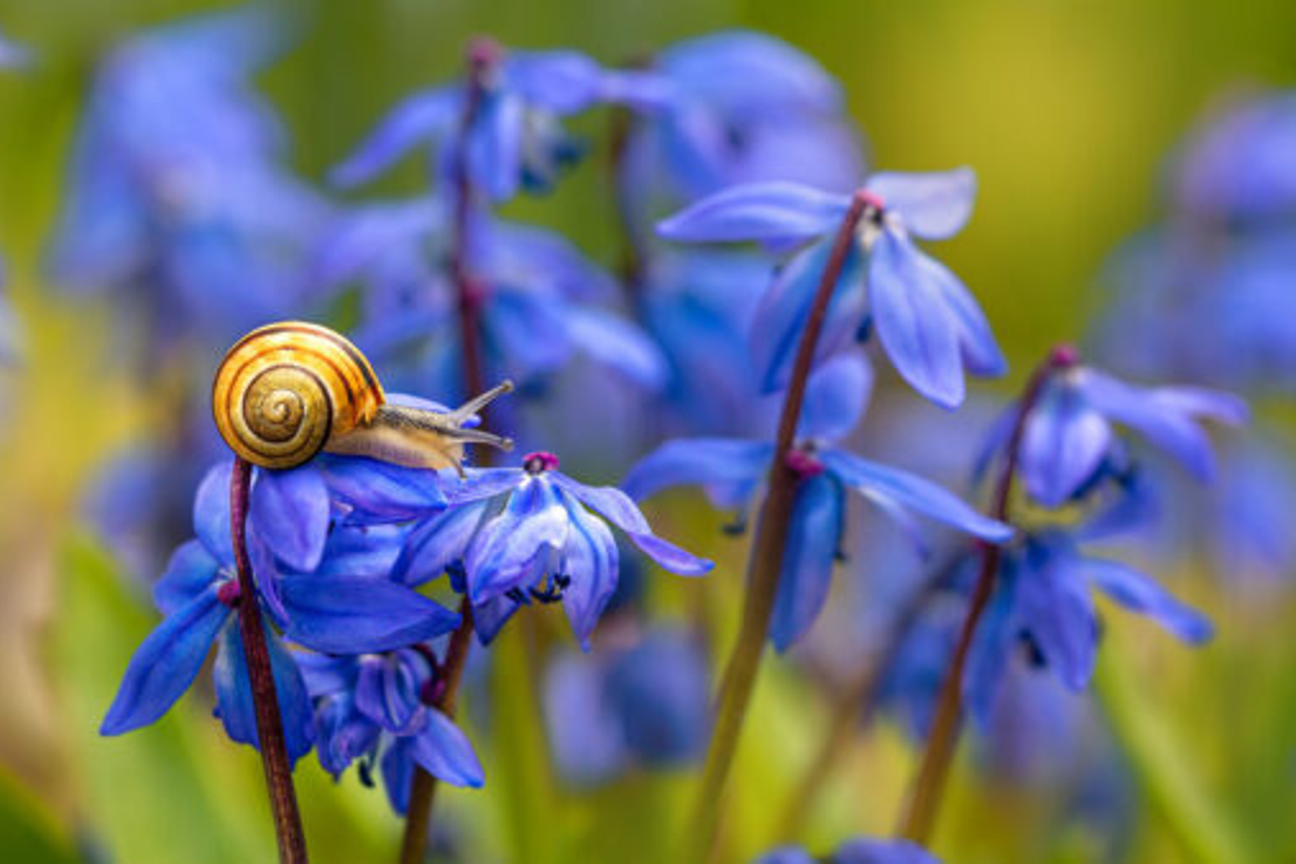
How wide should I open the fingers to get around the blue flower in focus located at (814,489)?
2.6 cm
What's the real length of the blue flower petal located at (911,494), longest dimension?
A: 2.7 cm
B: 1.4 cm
B
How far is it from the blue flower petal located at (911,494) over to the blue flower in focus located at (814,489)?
0.7 cm
